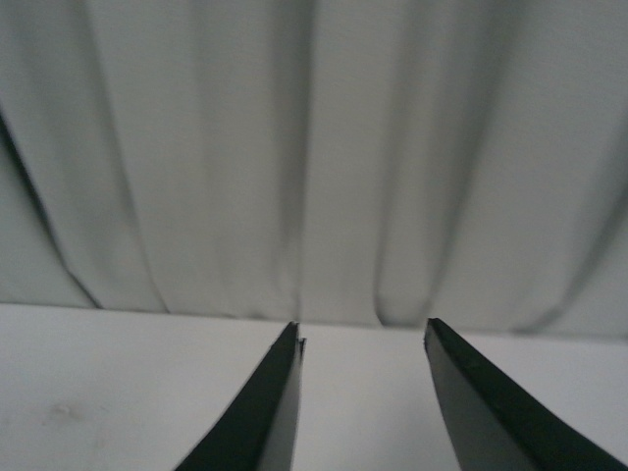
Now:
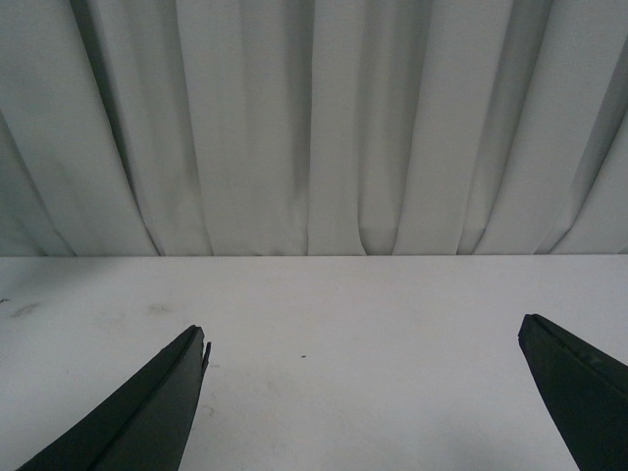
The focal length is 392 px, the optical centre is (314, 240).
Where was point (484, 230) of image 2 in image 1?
[556, 307]
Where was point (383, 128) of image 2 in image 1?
[427, 157]
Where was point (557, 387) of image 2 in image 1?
on the gripper
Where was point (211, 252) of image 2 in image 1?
[165, 309]
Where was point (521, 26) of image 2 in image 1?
out of view
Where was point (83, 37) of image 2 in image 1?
out of view
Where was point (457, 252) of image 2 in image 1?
[511, 331]
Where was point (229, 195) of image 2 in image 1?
[181, 243]
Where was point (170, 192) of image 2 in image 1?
[96, 231]
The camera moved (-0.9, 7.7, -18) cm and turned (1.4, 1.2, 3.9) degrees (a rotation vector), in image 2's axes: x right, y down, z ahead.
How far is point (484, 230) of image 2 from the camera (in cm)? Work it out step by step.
In image 1: (556, 307)
Lens distortion: small
Corrected for the turn = (556, 307) rotated by (-1.4, -1.2, -3.9) degrees = (550, 300)
Disparity in y = 300 - 230 = 70 px
Pixels from centre = 300 - 240 = 60 px
Depth = (focal length * move down - pixels from centre * move ahead) / disparity = (392 * 7.7 - 60 * (-18)) / 70 = (3018.4 - (-1080)) / 70 = 4098.4 / 70 = 58.5 cm
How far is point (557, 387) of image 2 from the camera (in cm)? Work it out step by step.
In image 1: it moves with the camera, so can't triangulate
Estimated depth: about 8.7 cm
